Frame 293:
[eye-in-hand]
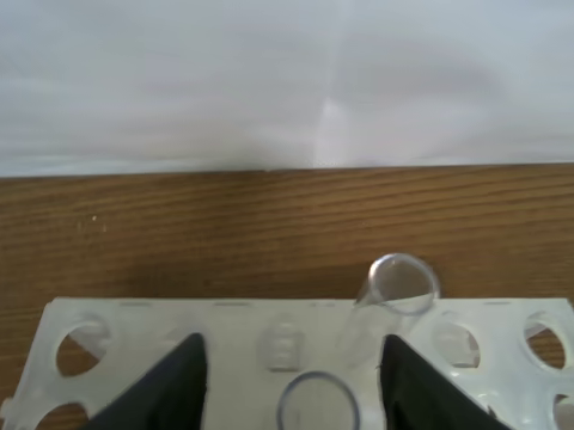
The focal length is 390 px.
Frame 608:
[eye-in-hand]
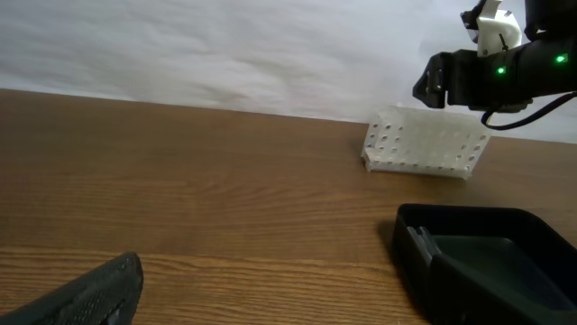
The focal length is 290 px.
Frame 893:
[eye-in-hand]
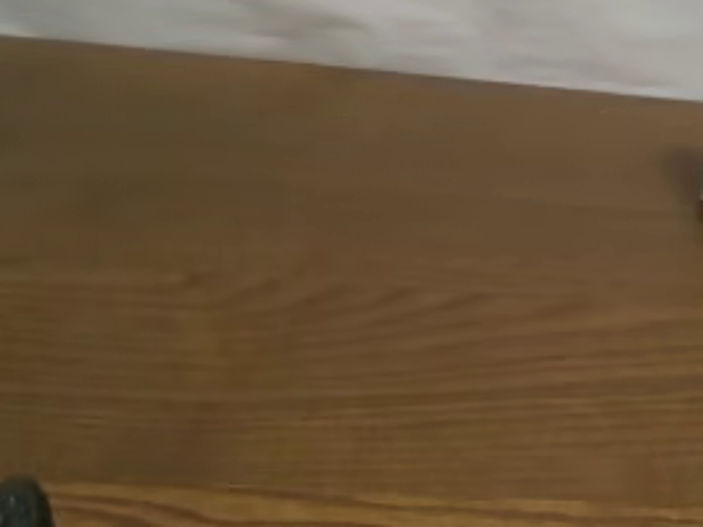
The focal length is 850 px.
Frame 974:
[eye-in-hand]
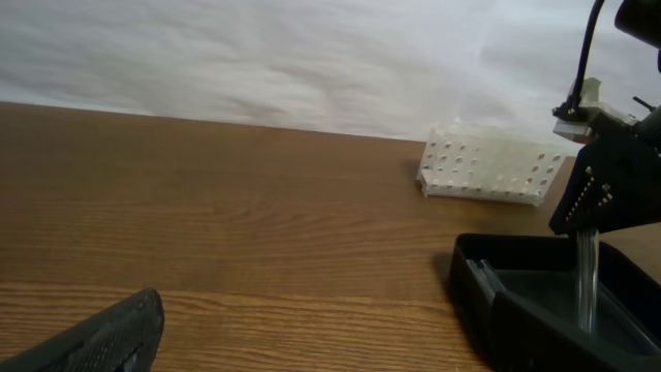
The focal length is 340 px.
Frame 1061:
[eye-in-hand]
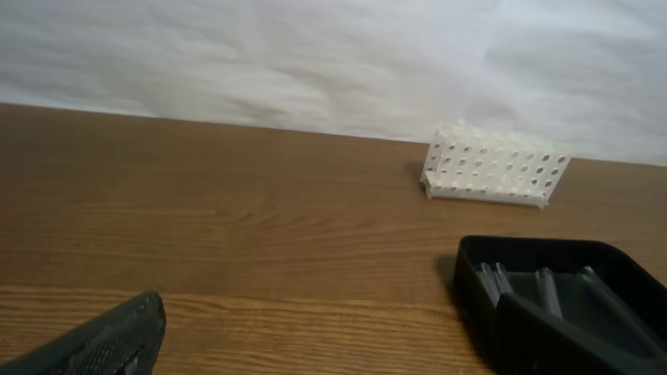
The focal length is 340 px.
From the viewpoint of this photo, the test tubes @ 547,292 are 33.8cm away.
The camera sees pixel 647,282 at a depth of 31.9cm.
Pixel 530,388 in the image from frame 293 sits 12.2cm from the camera.
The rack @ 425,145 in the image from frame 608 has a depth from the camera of 46.6cm.
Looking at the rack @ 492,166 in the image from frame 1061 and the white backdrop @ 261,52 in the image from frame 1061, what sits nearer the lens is the rack.
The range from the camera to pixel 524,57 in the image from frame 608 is 28.9cm.
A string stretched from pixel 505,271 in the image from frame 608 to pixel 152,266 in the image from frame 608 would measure 37.7cm.
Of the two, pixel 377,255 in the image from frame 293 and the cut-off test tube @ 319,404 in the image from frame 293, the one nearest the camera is the cut-off test tube @ 319,404 in the image from frame 293.
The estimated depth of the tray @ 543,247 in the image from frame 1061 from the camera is 34.7cm.
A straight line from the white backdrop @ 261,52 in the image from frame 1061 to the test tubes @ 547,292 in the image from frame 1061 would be 51.4cm long.
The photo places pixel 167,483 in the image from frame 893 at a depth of 31.0cm.
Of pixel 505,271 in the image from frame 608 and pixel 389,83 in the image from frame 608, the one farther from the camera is pixel 389,83 in the image from frame 608.
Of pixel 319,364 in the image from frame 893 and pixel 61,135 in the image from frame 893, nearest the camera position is pixel 319,364 in the image from frame 893.
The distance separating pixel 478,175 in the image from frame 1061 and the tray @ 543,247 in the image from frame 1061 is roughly 14.8cm.
